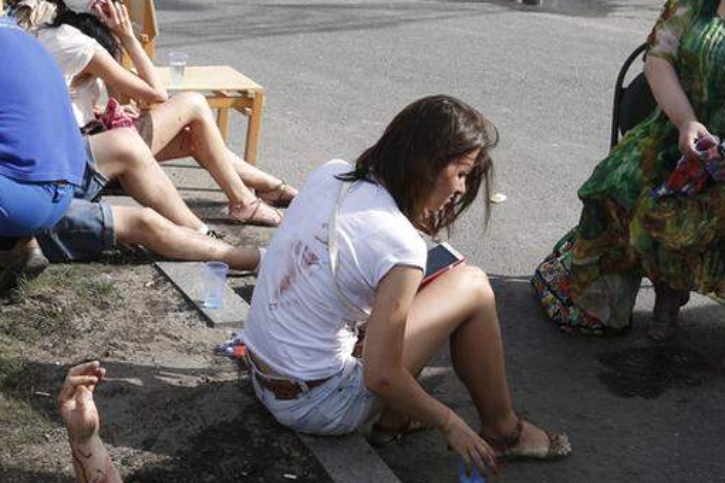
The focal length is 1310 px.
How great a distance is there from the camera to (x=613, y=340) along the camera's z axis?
15.8ft

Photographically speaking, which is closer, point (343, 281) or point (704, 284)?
point (343, 281)

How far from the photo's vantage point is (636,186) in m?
4.68

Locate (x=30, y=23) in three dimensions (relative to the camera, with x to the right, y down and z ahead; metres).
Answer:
(-1.44, -0.94, 5.66)

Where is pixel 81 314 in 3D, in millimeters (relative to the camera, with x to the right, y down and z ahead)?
(-989, 258, 4573)

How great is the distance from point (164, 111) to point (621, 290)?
2.16m

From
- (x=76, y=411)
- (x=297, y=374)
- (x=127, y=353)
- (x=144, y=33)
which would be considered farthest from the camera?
(x=144, y=33)

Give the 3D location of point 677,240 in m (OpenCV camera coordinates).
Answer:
(1.07, 0.00, 4.52)

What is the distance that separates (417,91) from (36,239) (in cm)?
387

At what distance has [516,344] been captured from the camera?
4.73m

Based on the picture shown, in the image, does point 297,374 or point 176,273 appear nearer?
point 297,374

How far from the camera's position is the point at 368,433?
154 inches

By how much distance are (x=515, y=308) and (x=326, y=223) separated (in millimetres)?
1705

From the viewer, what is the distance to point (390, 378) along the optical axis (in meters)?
3.40

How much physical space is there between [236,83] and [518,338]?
2.32 meters

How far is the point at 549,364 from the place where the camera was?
459cm

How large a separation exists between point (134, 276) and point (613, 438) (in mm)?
1939

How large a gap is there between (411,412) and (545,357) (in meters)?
1.34

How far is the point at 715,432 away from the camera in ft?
13.6

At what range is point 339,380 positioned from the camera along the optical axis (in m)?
3.65

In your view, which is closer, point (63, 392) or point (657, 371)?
point (63, 392)

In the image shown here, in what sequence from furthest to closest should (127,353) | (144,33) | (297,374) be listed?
(144,33) → (127,353) → (297,374)

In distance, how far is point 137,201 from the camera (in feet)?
17.6
